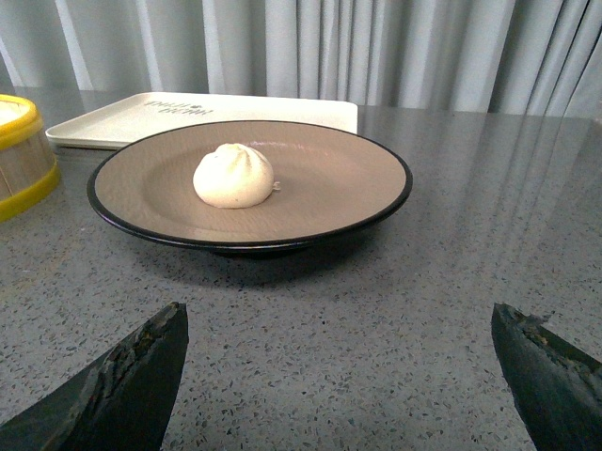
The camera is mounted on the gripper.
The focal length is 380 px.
To tap the cream-white pleated bun on the edge farthest from the gripper, which edge should the gripper aim for, left or right as seen by the camera?
A) left B) right
Answer:
A)
Relative to the cream-white pleated bun, is a rightward gripper move in the camera view a move away from or toward it?
A) toward B) away from
Answer:
B)
